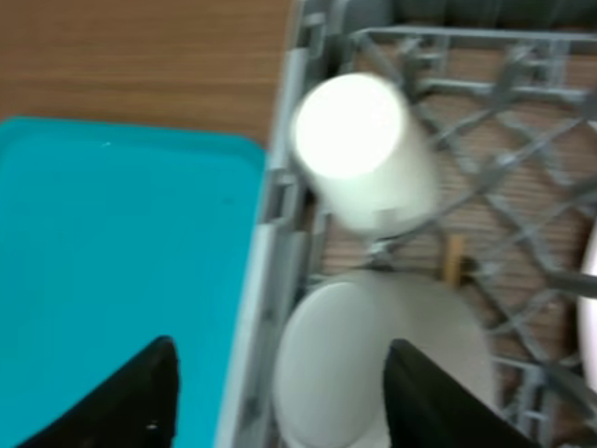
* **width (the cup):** 62 mm
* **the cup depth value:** 215 mm
